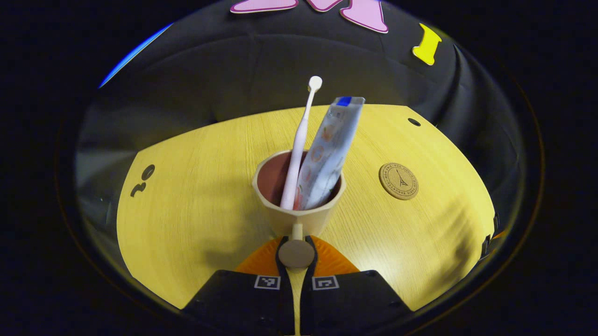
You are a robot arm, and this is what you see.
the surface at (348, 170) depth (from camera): 25 centimetres
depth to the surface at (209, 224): 17 centimetres
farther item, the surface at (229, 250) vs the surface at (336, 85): The surface at (336, 85)
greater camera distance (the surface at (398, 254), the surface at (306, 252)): The surface at (398, 254)
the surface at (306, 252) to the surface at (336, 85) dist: 42 centimetres
